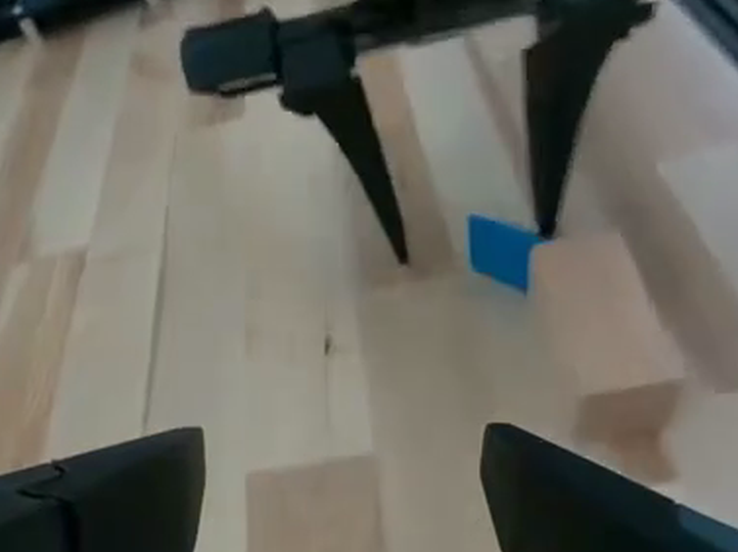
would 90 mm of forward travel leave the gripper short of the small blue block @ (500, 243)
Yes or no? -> yes
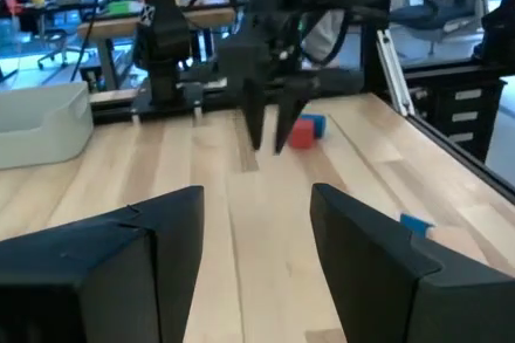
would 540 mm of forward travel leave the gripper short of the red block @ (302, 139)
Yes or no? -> no
